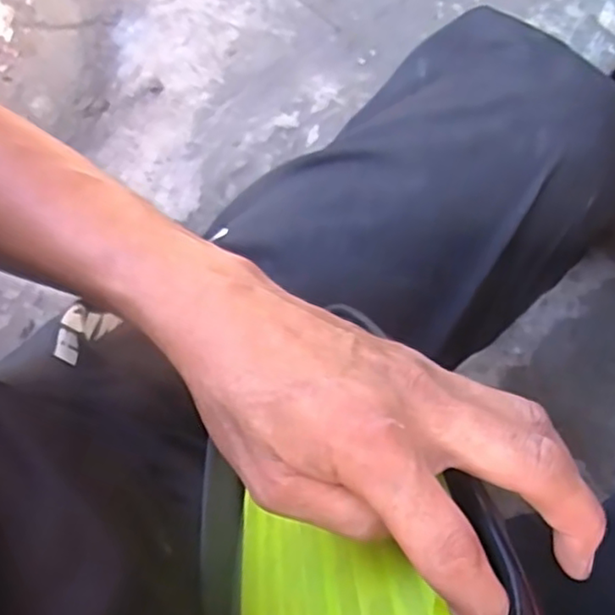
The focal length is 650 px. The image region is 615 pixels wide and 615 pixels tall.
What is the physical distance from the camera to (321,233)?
1.192 feet

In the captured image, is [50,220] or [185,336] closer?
[185,336]

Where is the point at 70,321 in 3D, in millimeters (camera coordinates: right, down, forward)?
(-148, 10, 419)

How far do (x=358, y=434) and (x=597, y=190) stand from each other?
0.243 metres

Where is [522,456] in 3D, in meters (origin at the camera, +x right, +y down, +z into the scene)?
(0.072, 0.050, 0.209)

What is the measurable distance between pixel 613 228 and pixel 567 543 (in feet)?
1.926

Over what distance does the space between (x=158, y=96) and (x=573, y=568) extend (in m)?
0.806

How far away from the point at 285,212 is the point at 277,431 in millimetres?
186

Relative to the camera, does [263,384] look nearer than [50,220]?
Yes

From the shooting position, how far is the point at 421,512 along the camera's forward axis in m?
0.194

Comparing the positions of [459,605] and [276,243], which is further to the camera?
[276,243]

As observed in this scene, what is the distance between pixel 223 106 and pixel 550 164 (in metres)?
0.590

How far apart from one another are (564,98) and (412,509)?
0.840 ft

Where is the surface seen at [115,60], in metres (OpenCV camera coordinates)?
(-0.255, -0.330, 0.909)

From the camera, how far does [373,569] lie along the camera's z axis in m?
0.258

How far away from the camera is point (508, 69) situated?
0.361m

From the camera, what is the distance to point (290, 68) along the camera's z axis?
0.853 meters

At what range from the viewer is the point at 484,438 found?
21.3 centimetres

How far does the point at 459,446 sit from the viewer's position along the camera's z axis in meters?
0.215

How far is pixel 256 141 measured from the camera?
0.818 meters

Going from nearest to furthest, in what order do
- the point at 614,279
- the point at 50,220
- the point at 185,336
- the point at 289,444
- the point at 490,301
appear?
the point at 289,444
the point at 185,336
the point at 50,220
the point at 490,301
the point at 614,279

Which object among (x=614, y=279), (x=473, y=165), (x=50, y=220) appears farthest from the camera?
(x=614, y=279)

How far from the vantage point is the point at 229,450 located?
23.8 cm
